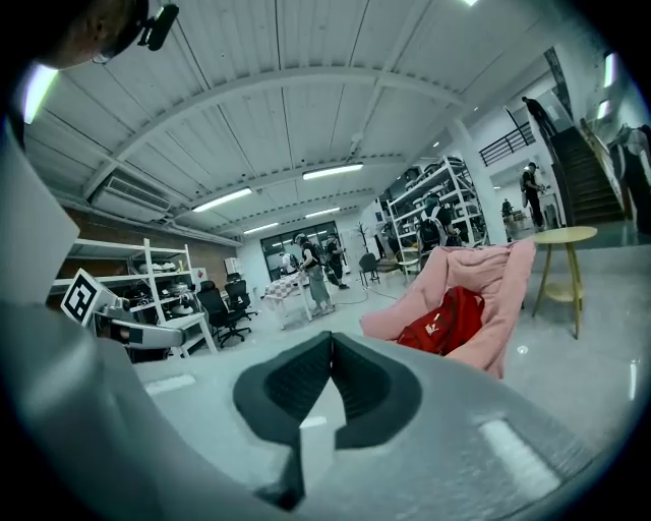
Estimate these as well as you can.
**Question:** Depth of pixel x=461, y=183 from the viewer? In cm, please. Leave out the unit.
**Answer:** 184

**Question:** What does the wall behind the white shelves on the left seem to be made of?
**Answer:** Brick

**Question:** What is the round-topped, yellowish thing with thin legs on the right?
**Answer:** A small side table

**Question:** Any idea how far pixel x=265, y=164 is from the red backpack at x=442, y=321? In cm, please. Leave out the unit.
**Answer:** 322

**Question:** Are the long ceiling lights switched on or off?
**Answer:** The long ceiling lights are switched on.

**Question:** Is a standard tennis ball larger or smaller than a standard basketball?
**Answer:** A standard tennis ball is much smaller than a standard basketball.

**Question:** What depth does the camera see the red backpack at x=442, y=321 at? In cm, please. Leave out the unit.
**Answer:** 59

